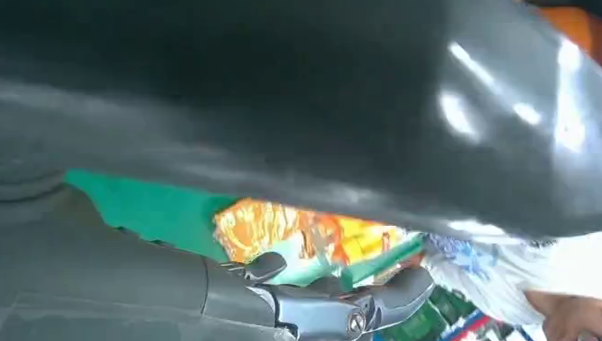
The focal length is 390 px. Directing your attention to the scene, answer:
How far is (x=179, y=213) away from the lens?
1.395 feet

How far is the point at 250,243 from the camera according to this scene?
0.521 meters

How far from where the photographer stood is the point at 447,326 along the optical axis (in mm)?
2739

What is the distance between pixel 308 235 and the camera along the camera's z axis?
0.601 metres
